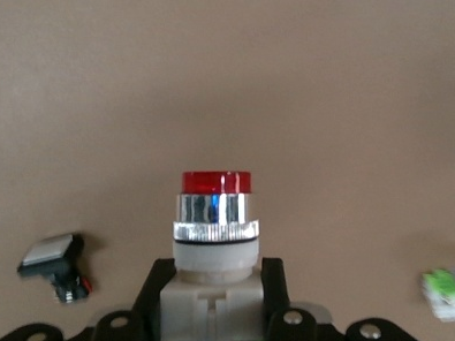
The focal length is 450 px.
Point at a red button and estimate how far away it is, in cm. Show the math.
Location: (195, 182)
Edge pixels: (182, 182), (250, 182)
Apparent size = 250 - 182 = 68 px
Real size ~ 2.3 cm
Distance = focal length * real size / apparent size = 450 * 2.3 / 68 = 15.2 cm
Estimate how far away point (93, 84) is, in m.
0.373
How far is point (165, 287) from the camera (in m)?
0.139
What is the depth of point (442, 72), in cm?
34.1
